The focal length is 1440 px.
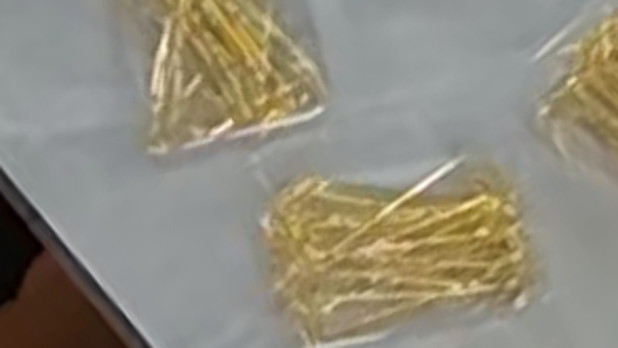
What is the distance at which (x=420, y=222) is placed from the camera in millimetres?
398

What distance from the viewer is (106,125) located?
0.427 metres

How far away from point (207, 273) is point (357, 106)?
0.065 meters

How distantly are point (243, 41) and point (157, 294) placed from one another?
0.255ft

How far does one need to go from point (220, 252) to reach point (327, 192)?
0.035 meters

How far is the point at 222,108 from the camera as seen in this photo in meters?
0.411

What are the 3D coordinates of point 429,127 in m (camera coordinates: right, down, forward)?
(0.035, -0.013, 0.418)

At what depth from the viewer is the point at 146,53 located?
1.415 ft

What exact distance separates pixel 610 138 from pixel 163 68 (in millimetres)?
132

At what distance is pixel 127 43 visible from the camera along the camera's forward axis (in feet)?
1.422

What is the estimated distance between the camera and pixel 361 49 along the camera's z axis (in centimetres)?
42.9

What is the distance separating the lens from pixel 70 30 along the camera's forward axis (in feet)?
1.450

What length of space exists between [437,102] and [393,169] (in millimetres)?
25

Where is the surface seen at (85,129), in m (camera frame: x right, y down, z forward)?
(-0.066, -0.013, 0.428)

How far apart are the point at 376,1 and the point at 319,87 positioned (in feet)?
0.121

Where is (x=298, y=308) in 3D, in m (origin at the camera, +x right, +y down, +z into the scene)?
(-0.003, 0.036, 0.389)

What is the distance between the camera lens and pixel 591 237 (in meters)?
0.404

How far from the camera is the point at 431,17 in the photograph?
0.435m
